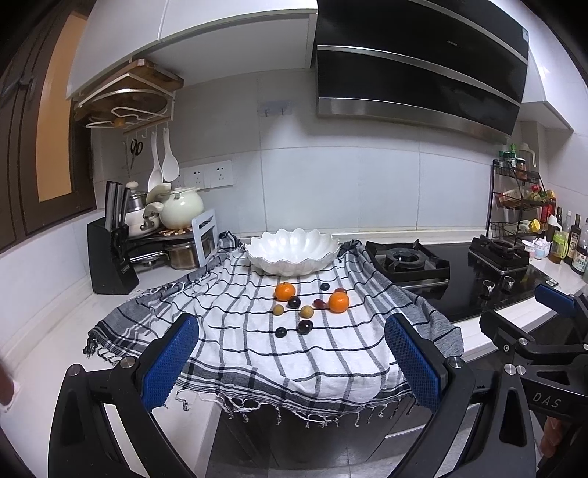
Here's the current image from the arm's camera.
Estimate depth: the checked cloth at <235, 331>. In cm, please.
41.4 centimeters.
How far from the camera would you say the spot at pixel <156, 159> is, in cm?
It's about 64.1 centimeters away.
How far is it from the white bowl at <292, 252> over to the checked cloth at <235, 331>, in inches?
Estimated: 16.0 inches.
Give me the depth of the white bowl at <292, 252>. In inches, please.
That's 30.5 inches.
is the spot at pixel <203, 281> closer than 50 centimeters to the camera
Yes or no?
No
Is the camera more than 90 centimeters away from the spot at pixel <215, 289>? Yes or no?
No
